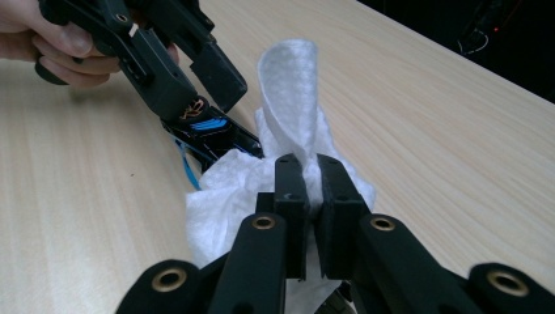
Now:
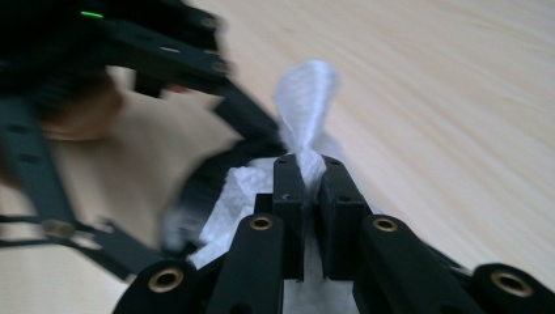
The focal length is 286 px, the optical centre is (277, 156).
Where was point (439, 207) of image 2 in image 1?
[358, 168]
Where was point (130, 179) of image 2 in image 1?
[126, 129]
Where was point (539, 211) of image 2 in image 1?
[425, 177]
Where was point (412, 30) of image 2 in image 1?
[357, 62]
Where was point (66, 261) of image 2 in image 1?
[68, 175]
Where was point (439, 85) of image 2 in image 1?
[370, 98]
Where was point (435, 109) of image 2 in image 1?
[365, 111]
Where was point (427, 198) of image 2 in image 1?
[351, 162]
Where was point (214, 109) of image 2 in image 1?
moved
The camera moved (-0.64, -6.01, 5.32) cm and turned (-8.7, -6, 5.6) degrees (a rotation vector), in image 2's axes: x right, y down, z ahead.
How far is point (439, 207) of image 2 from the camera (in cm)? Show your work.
In image 1: (358, 168)
Lens distortion: small
Without the rotation = (358, 168) rotated by (8.7, 6, -5.6) degrees = (391, 114)
Shift in y = 114 - 207 = -93 px
Pixels from centre = 114 - 156 = -42 px
Depth = (focal length × move down - pixels from centre × move ahead) / shift = (286 × (-6.01) - (-42) × 5.32) / (-93) = (-1718.86 - (-223.44)) / (-93) = -1495.42 / (-93) = 16.1 cm
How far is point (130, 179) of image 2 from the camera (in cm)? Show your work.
In image 1: (126, 129)
Lens distortion: small
Without the rotation = (126, 129) rotated by (8.7, 6, -5.6) degrees = (156, 100)
Shift in y = 100 - 179 = -79 px
Pixels from centre = 100 - 156 = -56 px
Depth = (focal length × move down - pixels from centre × move ahead) / shift = (286 × (-6.01) - (-56) × 5.32) / (-79) = (-1718.86 - (-297.92)) / (-79) = -1420.94 / (-79) = 18.0 cm
